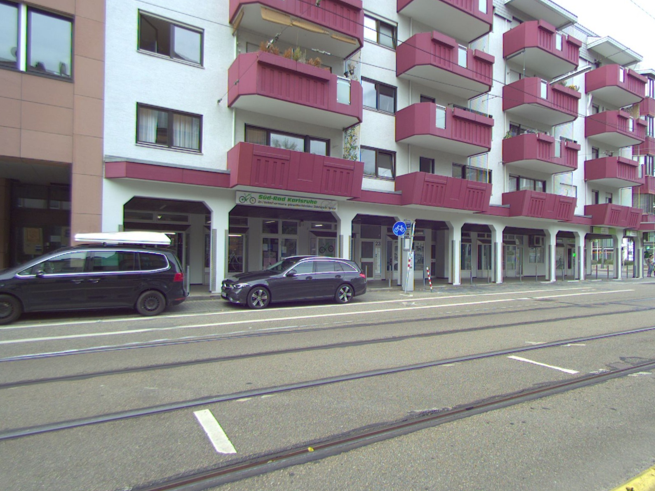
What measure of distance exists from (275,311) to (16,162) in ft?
28.6

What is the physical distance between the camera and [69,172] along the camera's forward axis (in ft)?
39.1

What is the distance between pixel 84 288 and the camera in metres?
9.79

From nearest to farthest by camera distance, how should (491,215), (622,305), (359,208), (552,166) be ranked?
(622,305) → (359,208) → (491,215) → (552,166)

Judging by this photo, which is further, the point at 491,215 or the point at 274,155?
the point at 491,215

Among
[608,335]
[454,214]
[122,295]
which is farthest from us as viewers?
[454,214]

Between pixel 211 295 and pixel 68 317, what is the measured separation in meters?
4.20

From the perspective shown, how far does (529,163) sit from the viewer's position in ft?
72.0

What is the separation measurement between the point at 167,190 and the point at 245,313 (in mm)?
5518

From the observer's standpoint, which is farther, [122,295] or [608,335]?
[122,295]

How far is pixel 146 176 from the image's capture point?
12497mm

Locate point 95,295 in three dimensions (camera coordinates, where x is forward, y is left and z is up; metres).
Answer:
(10.02, 5.51, -1.16)

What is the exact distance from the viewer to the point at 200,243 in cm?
1759

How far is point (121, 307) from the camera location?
11040 millimetres

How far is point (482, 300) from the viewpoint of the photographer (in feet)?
41.5

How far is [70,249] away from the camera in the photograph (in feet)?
32.5

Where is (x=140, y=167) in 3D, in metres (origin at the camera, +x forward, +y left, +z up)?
(12.35, 5.49, 2.22)

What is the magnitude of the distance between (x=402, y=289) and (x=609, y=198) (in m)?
20.5

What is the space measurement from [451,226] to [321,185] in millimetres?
8091

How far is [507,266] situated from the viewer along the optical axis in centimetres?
2725

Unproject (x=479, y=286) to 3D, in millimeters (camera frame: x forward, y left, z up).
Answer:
(17795, -6802, -1788)

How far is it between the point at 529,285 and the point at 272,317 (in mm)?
14692

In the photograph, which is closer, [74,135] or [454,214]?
[74,135]
